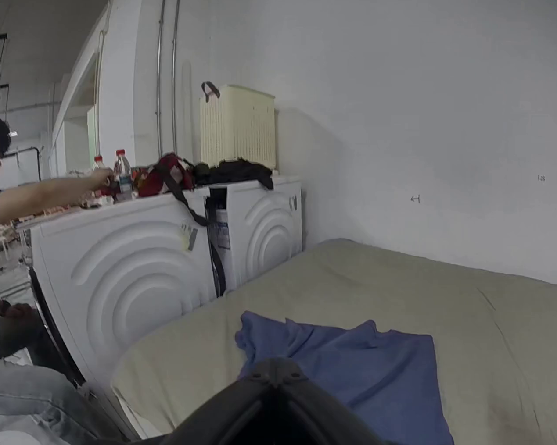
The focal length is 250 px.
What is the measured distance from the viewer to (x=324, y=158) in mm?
1351

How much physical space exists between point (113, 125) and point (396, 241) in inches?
78.10

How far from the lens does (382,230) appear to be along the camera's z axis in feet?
4.021

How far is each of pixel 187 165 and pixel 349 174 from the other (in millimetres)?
845

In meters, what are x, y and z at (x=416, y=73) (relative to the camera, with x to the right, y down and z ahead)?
(0.659, -0.751, 0.965)

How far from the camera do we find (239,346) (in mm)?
505

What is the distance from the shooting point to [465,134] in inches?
35.31

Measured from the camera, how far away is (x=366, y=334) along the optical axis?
484mm

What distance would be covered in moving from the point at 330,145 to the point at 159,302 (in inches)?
44.25

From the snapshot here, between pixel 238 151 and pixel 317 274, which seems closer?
pixel 317 274

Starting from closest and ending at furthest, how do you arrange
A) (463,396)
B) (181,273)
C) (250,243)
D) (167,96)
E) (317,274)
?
(463,396) < (181,273) < (317,274) < (250,243) < (167,96)

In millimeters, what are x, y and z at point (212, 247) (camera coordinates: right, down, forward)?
(-249, 92, 909)

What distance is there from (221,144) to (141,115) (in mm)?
669

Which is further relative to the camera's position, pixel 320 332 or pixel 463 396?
pixel 320 332

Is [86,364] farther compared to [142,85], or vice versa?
[142,85]

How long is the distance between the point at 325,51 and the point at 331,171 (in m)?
0.713

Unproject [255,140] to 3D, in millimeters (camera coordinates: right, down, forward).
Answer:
(-119, -437, 1280)

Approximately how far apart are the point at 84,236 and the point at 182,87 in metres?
1.462

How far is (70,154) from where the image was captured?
306.4 centimetres

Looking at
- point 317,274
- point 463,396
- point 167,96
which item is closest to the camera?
point 463,396

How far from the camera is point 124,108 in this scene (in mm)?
1341

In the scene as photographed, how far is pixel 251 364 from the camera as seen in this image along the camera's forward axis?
1.458 feet

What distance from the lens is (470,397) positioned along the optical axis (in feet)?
0.956
